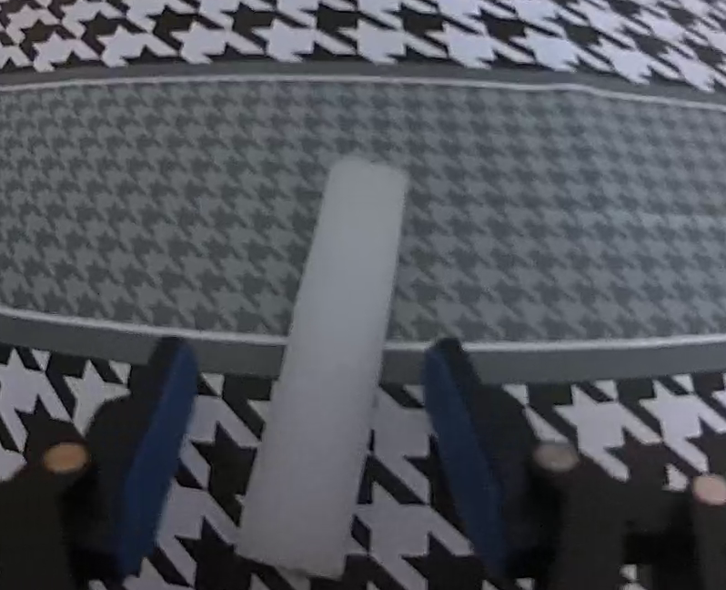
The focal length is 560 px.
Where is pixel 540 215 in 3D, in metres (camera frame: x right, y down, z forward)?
(0.054, -0.022, 0.160)

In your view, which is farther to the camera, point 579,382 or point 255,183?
point 255,183

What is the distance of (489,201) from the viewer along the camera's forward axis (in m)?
0.162

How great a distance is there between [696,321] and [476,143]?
0.297ft

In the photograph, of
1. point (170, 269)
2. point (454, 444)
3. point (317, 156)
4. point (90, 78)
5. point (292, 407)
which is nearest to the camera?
point (454, 444)

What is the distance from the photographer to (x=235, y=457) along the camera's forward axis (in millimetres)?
122

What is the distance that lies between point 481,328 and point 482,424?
0.054 metres

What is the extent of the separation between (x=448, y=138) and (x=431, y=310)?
6.4 cm

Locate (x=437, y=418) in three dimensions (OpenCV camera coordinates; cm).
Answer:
(1.5, 2.5, 10.9)

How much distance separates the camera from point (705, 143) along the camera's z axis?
180 mm

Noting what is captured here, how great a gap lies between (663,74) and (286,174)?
0.168 metres

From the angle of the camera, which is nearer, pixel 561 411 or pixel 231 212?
pixel 561 411

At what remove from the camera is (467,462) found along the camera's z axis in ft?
0.294

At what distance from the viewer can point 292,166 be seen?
0.551ft

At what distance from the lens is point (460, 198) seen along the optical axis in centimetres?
16.3

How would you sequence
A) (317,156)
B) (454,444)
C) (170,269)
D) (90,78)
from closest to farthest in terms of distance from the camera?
(454,444) < (170,269) < (317,156) < (90,78)

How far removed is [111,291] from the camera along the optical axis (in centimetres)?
14.3

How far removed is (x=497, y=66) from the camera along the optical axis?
19.7 cm

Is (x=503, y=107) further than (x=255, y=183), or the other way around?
(x=503, y=107)

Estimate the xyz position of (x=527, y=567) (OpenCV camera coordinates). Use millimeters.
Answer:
(23, 39, 70)

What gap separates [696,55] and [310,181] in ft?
0.644

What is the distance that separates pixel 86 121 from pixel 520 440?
178 mm

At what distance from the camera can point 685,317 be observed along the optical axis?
5.62 inches
